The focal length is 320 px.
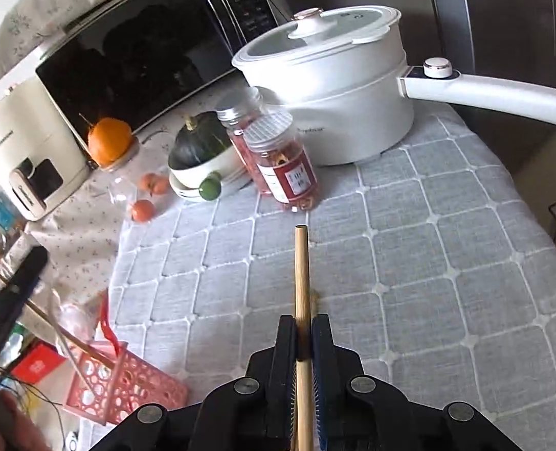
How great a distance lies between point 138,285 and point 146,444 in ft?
1.38

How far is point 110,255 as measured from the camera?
2.273ft

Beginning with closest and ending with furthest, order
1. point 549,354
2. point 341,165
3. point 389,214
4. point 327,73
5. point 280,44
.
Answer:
1. point 549,354
2. point 327,73
3. point 389,214
4. point 280,44
5. point 341,165

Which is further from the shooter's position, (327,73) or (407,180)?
(407,180)

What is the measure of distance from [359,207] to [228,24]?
1.428ft

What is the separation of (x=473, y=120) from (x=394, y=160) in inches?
9.60

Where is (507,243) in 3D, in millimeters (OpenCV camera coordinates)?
(226, 15, 252)

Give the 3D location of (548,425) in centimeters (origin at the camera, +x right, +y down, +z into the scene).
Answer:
(19.9, 14.8, 13.2)

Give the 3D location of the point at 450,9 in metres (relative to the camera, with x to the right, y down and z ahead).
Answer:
(0.262, -0.354, 0.359)

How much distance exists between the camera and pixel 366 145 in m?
0.39

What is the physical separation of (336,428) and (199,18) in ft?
2.07

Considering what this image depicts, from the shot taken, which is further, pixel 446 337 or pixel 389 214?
pixel 389 214

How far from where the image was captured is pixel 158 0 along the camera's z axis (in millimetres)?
432

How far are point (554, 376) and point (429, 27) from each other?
548 millimetres

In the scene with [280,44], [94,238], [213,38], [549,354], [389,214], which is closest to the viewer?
[549,354]

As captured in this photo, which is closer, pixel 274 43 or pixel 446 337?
pixel 446 337

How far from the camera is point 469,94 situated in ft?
0.94

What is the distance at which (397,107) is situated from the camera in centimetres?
36.4

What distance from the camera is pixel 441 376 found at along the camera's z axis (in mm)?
207

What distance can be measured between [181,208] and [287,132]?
265mm

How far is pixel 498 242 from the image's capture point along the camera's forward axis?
0.26 metres

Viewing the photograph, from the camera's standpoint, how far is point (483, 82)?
273mm

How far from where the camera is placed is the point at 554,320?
18.3 cm
